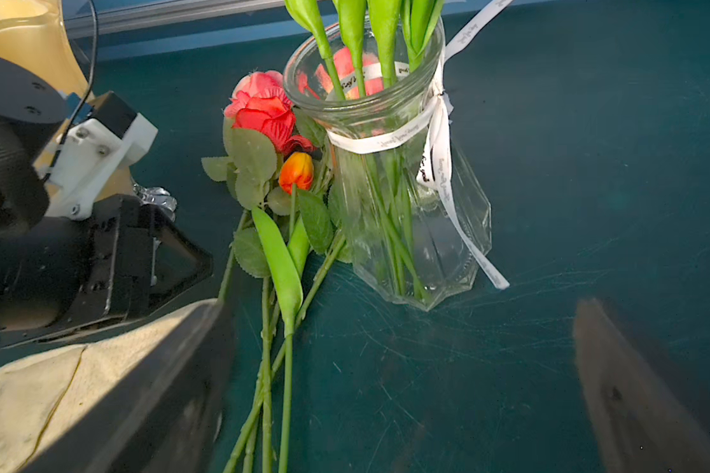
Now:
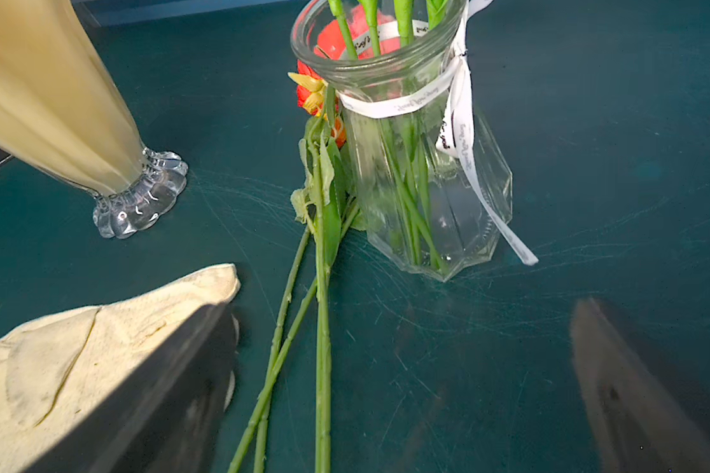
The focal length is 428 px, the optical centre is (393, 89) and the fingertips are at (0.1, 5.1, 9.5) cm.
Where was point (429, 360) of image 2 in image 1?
[412, 389]
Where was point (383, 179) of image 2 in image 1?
[368, 212]
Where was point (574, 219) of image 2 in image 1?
[550, 248]
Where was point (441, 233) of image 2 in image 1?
[425, 264]
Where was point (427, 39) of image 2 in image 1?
[407, 81]
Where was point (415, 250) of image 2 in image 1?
[399, 281]
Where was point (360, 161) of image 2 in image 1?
[346, 195]
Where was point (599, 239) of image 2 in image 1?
[573, 267]
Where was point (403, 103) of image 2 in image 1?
[386, 139]
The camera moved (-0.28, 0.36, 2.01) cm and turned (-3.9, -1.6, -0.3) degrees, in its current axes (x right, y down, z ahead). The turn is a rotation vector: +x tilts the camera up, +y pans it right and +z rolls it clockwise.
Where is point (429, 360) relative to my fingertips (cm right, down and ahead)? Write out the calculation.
Same point in image 1: (412, 389)
Lens distortion: small, but non-square pixels can throw off triangulation
Depth by eye ≈ 27.0 cm
Right of the camera ≈ 2.2 cm
Down from the camera ≈ 16.0 cm
From the fingertips = (right, down, depth) - fingertips = (2.2, 16.0, 27.0) - (0.1, 5.1, 9.5) = (2.1, 10.9, 17.5) cm
Between the fingers? no
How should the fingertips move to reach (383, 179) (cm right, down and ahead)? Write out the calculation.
Same point in image 1: (368, 212)
Lens distortion: small
Without the rotation = (368, 212) rotated by (3.9, 1.6, 0.3) degrees = (380, 181)
Parallax in x = 380 - 383 = -3 px, too small to triangulate
Depth by eye ≈ 25.9 cm
Right of the camera ≈ -0.6 cm
Down from the camera ≈ 5.1 cm
From the fingertips = (right, down, depth) - fingertips = (-0.6, 5.1, 25.9) - (0.1, 5.1, 9.5) = (-0.7, 0.0, 16.4) cm
Between the fingers? no
